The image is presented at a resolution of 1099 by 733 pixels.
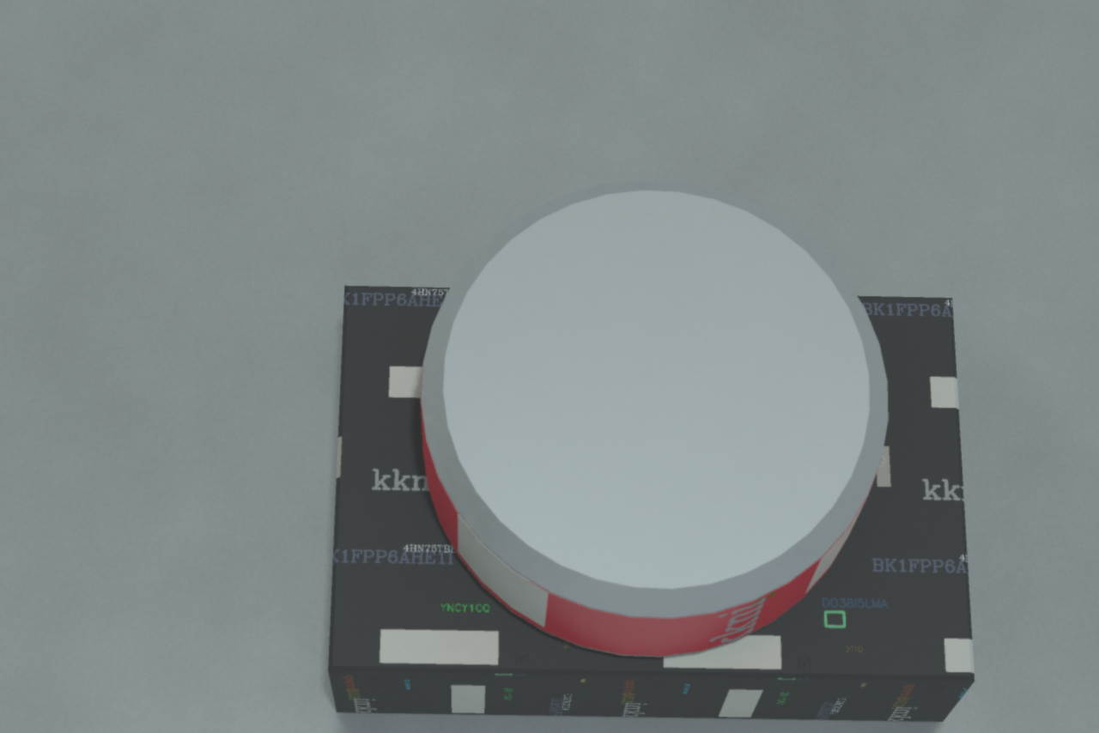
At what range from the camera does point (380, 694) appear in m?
0.47

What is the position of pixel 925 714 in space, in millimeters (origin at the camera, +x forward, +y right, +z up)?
(479, 74, -69)

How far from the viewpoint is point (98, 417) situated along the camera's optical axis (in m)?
0.50

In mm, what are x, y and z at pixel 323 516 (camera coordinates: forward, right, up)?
(497, -46, -31)

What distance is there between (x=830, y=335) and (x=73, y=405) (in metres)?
0.16

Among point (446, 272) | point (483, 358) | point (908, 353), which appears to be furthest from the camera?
point (446, 272)

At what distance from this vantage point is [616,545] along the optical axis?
424mm

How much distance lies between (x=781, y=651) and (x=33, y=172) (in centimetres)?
19.5

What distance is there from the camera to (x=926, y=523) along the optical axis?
18.30 inches

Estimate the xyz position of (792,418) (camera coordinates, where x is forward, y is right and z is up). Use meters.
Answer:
(0.434, 0.043, -0.009)

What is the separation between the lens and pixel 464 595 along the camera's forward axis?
1.498 feet

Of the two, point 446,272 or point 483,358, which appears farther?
point 446,272

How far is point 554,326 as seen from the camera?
1.442ft

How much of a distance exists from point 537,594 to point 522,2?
166mm

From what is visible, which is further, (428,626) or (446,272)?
(446,272)

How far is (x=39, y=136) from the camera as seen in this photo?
52.7 centimetres

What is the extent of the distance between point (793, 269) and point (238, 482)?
5.07 inches

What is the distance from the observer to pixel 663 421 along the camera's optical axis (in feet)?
1.42

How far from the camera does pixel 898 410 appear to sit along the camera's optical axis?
1.552ft

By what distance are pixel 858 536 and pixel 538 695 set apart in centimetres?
6.9

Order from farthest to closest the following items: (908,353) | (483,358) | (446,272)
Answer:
(446,272)
(908,353)
(483,358)

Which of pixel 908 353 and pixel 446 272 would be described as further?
pixel 446 272

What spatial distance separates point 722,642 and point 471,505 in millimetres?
57
